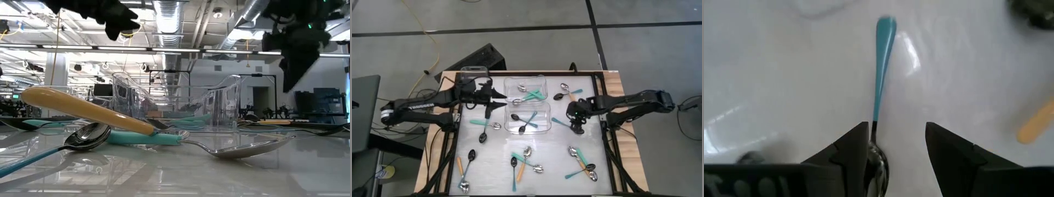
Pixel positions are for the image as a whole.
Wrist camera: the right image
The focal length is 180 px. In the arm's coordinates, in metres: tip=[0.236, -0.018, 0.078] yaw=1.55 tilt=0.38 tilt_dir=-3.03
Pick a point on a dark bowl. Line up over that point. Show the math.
Dark bowl: at (1036, 11)
Going straight down, the gripper lands at: (894, 117)
Gap right in the picture: about 0.142 m
Gap up in the picture: about 0.109 m
Picture right, in the arm's axes = (cos(yaw), sin(yaw)) = (cos(1.55), sin(1.55)) = (0.021, 1.000)
Picture up, in the arm's axes = (-sin(yaw), cos(yaw)) = (-1.000, 0.021)
Move = gap right * picture right + gap up * picture up = 0.142 * (0.021, 1.000) + 0.109 * (-1.000, 0.021) = (-0.106, 0.144) m
Goal = tip + move = (0.236, -0.018) + (-0.106, 0.144) = (0.130, 0.126) m
Length of the move = sqrt((-0.106)^2 + 0.144^2) = 0.179 m
Lined up before moving (within 0.02 m)? 0.179 >= 0.02, so no
